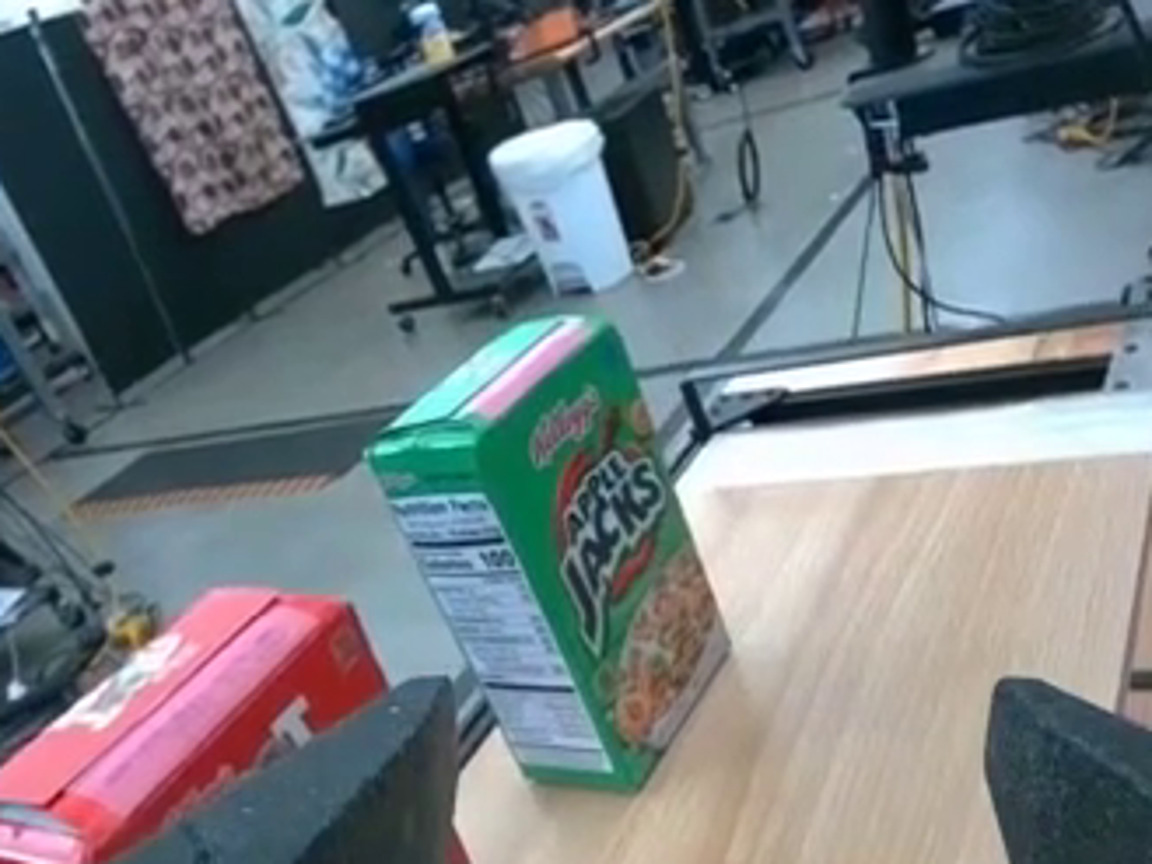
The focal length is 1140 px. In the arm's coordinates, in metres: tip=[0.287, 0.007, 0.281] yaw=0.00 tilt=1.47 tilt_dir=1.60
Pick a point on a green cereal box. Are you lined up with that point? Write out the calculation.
Green cereal box: pixel (516, 463)
Going straight down, the gripper lands: below the picture
Offset right in the picture ~ -0.050 m
Offset up in the picture ~ 0.180 m
Picture right, in the arm's axes = (cos(yaw), sin(yaw)) = (cos(0.00), sin(0.00)) = (1.000, 0.000)
Picture up, in the arm's axes = (-sin(yaw), cos(yaw)) = (0.000, 1.000)
Move = offset right * picture right + offset up * picture up = -0.050 * (1.000, 0.000) + 0.180 * (0.000, 1.000) = (-0.050, 0.180) m
Goal = tip + move = (0.287, 0.007) + (-0.050, 0.180) = (0.237, 0.187) m
Distance to move = sqrt((-0.050)**2 + 0.180**2) = 0.187 m
Lined up (within 0.02 m)? 0.187 >= 0.02, so no
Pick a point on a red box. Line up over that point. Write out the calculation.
Red box: pixel (257, 669)
Going straight down, the gripper lands: below the picture
Offset right in the picture ~ -0.090 m
Offset up in the picture ~ 0.088 m
Picture right, in the arm's axes = (cos(yaw), sin(yaw)) = (cos(0.00), sin(0.00)) = (1.000, 0.000)
Picture up, in the arm's axes = (-sin(yaw), cos(yaw)) = (0.000, 1.000)
Move = offset right * picture right + offset up * picture up = -0.090 * (1.000, 0.000) + 0.088 * (0.000, 1.000) = (-0.090, 0.088) m
Goal = tip + move = (0.287, 0.007) + (-0.090, 0.088) = (0.197, 0.095) m
Distance to move = sqrt((-0.090)**2 + 0.088**2) = 0.126 m
Lined up to begin with (within 0.02 m)? 0.126 >= 0.02, so no
